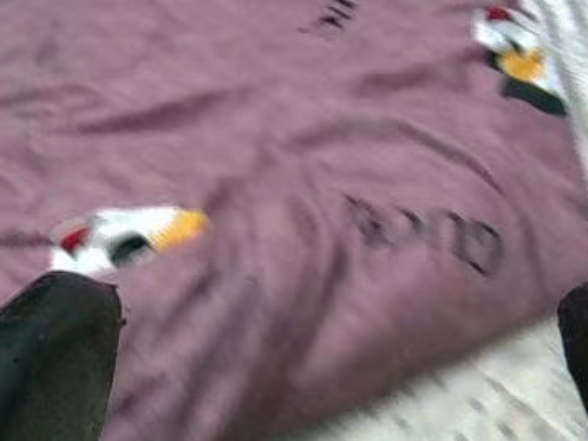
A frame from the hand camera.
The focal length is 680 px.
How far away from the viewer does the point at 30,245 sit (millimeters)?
roughly 371 mm
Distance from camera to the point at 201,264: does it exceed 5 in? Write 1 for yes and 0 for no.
1
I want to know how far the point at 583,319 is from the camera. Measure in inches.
roughly 3.9 in
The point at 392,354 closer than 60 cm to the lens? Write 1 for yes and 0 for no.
1
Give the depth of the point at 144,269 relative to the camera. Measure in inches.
roughly 11.5 in
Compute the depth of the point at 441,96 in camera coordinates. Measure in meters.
roughly 0.471 m
